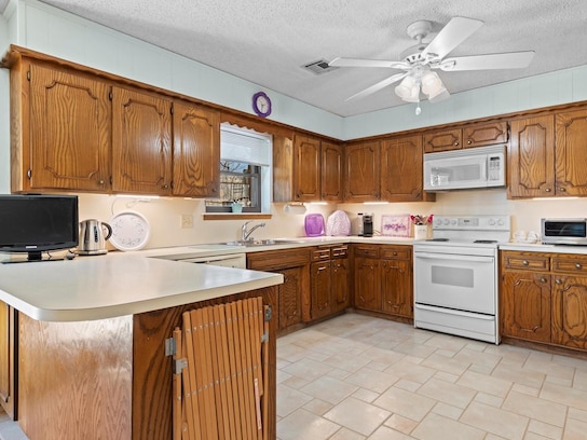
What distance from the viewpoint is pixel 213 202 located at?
3757 millimetres

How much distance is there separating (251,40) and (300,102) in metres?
1.51

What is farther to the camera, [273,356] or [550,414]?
[550,414]

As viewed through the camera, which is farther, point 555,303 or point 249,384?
point 555,303

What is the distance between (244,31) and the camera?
2.65 m

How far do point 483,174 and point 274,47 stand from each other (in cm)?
238

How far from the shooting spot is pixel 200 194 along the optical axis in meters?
3.18

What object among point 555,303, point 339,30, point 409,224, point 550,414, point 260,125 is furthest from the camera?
point 409,224

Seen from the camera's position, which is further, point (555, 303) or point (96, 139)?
point (555, 303)

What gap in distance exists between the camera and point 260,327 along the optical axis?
1548 mm

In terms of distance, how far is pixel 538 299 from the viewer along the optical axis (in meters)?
3.22

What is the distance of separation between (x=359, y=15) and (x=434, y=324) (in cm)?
293

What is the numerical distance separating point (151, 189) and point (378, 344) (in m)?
2.39

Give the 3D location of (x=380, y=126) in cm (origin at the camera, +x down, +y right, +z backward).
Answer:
(-115, 107, -454)

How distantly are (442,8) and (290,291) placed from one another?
8.69ft

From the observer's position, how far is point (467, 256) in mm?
3548

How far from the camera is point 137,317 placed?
1.17 metres

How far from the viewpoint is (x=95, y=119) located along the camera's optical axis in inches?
99.8

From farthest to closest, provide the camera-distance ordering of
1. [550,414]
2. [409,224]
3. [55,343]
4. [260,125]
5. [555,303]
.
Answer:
[409,224]
[260,125]
[555,303]
[550,414]
[55,343]

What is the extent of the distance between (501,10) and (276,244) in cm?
258

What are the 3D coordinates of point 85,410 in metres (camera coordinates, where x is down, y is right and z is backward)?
(0.70, -0.76, -1.37)

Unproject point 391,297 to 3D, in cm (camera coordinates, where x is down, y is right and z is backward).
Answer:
(86, 109, -412)

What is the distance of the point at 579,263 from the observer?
3011 millimetres
